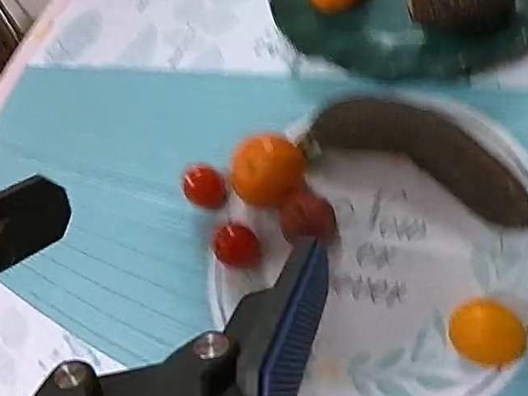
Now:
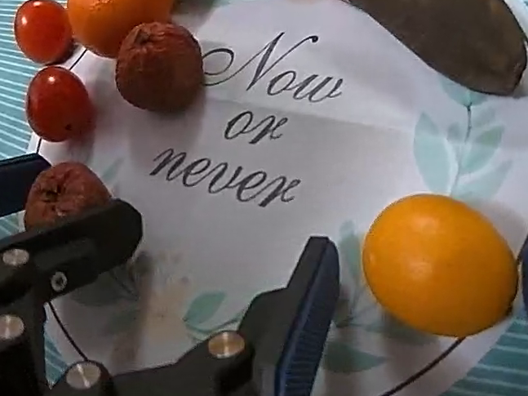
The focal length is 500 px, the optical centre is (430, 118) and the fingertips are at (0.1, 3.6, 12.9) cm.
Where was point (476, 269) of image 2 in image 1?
[507, 332]
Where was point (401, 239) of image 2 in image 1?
[466, 322]
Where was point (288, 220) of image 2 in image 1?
[402, 310]
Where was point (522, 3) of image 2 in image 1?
out of view
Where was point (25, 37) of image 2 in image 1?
[192, 193]
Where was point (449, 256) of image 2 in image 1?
[492, 326]
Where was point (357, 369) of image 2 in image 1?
[442, 388]
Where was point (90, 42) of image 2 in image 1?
[253, 204]
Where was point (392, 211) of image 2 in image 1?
[461, 304]
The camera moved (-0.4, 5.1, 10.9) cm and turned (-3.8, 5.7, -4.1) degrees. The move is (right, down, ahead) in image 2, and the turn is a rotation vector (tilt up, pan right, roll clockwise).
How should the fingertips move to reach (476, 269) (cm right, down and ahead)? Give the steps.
Same point in image 1: (507, 332)
Lens distortion: too large to triangulate
Depth by eye: about 10.9 cm
Right of the camera = (x - centre x) * depth / focal length = (476 - 430) * 10.9 / 500 = 1.0 cm
Down from the camera = (y - centre y) * depth / focal length = (269 - 118) * 10.9 / 500 = 3.3 cm
From the fingertips = (right, down, depth) - fingertips = (1.0, 3.3, 10.9) - (0.1, 3.6, 12.9) = (0.9, -0.3, -2.0) cm
Between the fingers? yes
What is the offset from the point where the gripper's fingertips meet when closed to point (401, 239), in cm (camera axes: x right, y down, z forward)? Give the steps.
Same point in image 1: (466, 322)
Lens distortion: too large to triangulate
Depth by eye: about 11.0 cm
Right of the camera = (x - centre x) * depth / focal length = (401 - 430) * 11.0 / 500 = -0.6 cm
Down from the camera = (y - centre y) * depth / focal length = (239 - 118) * 11.0 / 500 = 2.7 cm
From the fingertips = (right, down, depth) - fingertips = (-0.6, 2.7, 11.0) - (0.1, 3.6, 12.9) = (-0.7, -0.9, -1.9) cm
Between the fingers? maybe
